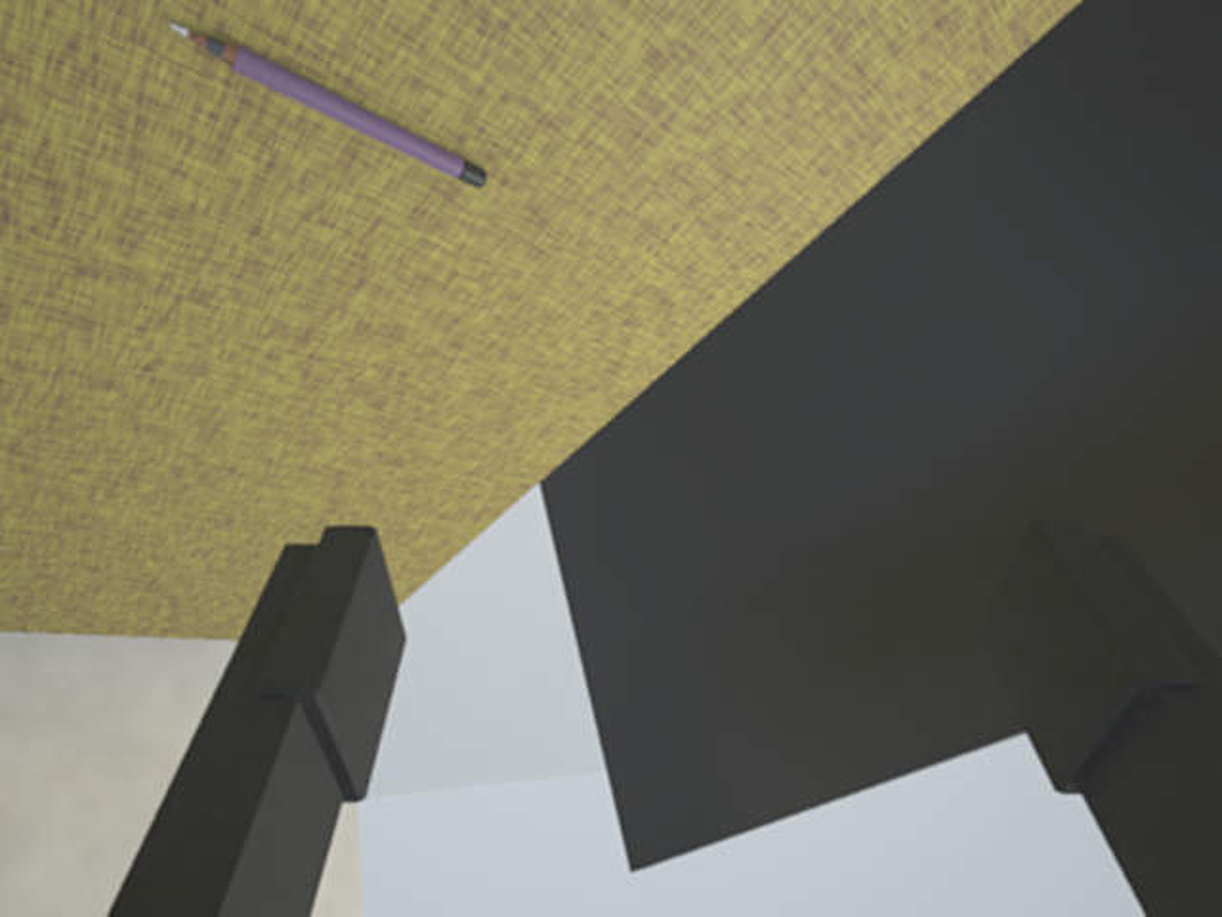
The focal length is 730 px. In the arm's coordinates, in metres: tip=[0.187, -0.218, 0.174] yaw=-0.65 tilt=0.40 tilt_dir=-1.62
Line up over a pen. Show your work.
Pen: pixel (337, 107)
Spot straight below the gripper: above the image
Error right in the image ≈ -0.054 m
Error up in the image ≈ -0.063 m
Image right, in the arm's axes = (cos(yaw), sin(yaw)) = (cos(-0.65), sin(-0.65)) = (0.796, -0.605)
Image up, in the arm's axes = (-sin(yaw), cos(yaw)) = (0.605, 0.796)
Move = error right × image right + error up × image up = -0.054 × (0.796, -0.605) + (-0.063) × (0.605, 0.796) = (-0.081, -0.017) m
New position = tip + move = (0.187, -0.218) + (-0.081, -0.017) = (0.106, -0.235) m
Distance to move = √((-0.081)² + (-0.017)²) = 0.083 m
Lined up before moving (within 0.02 m)? 0.083 ≥ 0.02, so no
